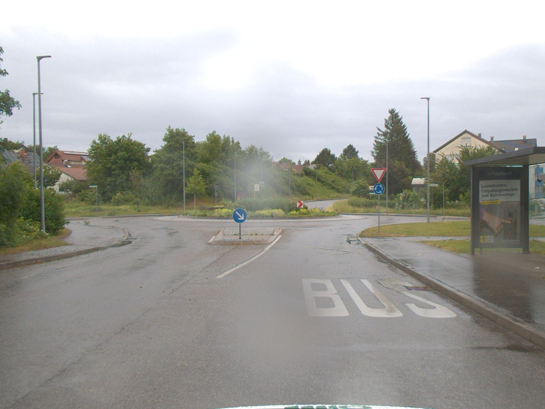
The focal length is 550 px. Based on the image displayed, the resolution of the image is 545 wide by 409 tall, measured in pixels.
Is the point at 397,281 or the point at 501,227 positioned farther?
the point at 501,227

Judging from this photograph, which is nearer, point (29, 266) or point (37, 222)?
point (29, 266)

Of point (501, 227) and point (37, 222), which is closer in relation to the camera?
point (501, 227)

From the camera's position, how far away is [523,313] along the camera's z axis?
723 centimetres

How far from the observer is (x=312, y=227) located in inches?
1339

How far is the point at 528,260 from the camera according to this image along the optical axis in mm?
13268

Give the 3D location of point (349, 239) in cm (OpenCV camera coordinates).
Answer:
(375, 162, 2672)

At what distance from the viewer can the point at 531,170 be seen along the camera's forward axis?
15.0 metres

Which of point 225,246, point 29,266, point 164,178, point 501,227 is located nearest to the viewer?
point 501,227

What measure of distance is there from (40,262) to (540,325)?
14164 mm

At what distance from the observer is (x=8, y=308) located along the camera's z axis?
8.84m

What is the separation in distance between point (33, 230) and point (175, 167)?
5195 centimetres

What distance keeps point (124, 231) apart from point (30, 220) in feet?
18.2

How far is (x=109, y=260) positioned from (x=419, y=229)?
743 inches

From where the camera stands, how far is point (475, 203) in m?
15.1

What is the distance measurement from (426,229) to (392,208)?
33.0 m

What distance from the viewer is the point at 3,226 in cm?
1908

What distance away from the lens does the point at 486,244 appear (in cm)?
1510

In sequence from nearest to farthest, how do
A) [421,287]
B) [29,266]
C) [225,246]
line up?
[421,287]
[29,266]
[225,246]

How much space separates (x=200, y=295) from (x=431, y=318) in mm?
4147

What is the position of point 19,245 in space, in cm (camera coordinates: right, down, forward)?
(-930, 145, 2077)

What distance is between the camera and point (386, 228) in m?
30.8

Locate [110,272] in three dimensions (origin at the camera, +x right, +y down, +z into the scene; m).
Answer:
(-3.97, 1.59, 13.74)
